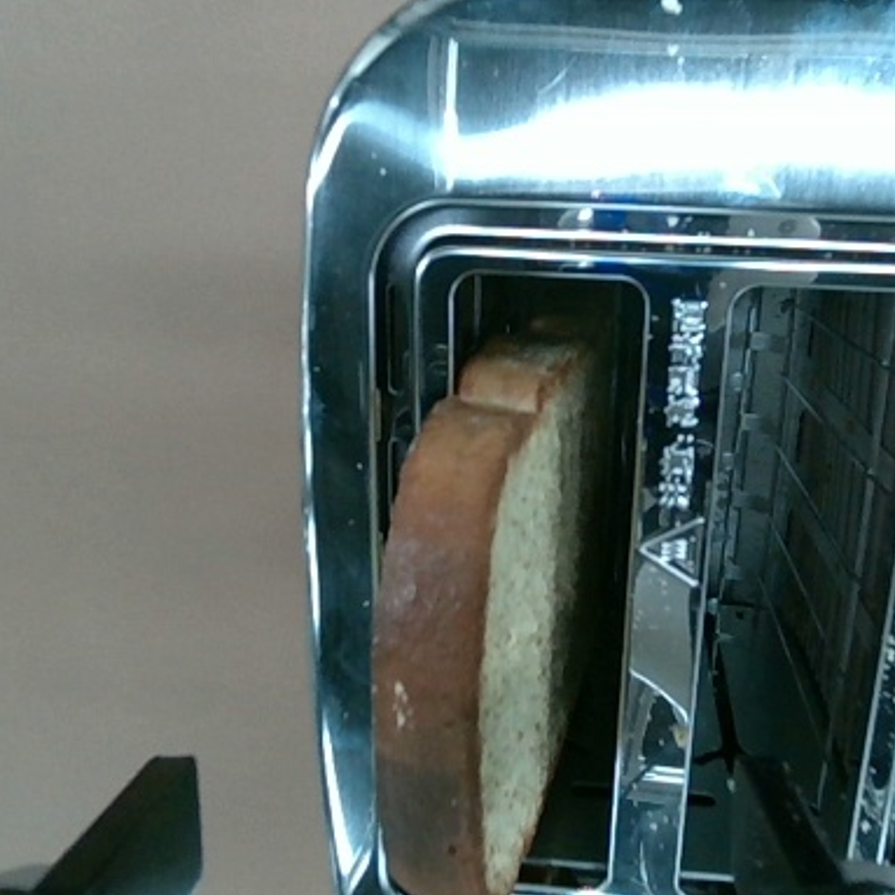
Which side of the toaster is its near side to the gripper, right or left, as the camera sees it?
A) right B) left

B) left

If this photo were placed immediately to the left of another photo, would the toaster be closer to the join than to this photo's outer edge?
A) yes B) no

A) yes

